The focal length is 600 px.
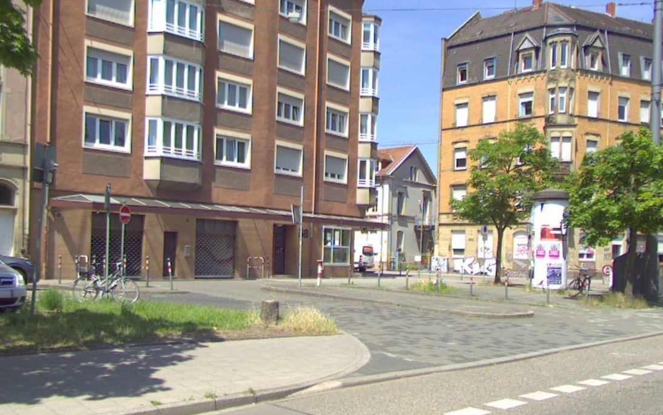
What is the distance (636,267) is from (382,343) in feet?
45.7

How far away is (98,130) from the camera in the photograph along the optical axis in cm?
2885

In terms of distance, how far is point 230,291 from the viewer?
2065 centimetres

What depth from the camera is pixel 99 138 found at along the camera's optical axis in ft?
91.5

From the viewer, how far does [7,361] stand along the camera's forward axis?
22.1ft

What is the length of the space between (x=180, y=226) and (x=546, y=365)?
21.3 meters

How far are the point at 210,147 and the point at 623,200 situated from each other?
1765 centimetres

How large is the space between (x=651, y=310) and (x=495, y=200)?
1212 centimetres

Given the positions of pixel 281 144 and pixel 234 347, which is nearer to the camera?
pixel 234 347

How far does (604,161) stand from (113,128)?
19.3 metres

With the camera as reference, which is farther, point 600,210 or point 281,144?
point 281,144

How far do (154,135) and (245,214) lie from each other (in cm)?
542

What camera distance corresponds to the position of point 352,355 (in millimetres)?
9036

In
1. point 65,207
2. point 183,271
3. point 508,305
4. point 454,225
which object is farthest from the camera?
point 454,225

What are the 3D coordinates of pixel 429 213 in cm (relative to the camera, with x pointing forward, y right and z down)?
(6037, 950, 64)

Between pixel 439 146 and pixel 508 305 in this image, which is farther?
pixel 439 146

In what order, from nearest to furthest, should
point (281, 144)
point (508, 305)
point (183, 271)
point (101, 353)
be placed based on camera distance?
point (101, 353) → point (508, 305) → point (183, 271) → point (281, 144)

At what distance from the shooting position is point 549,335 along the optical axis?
1263 cm

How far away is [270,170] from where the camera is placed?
31.4m

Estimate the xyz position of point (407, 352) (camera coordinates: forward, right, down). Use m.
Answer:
(9.57, 1.21, 2.22)

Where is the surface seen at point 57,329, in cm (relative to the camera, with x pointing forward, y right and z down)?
(915, -437, 185)

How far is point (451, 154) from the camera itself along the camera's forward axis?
51.5 metres

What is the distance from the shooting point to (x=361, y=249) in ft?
169
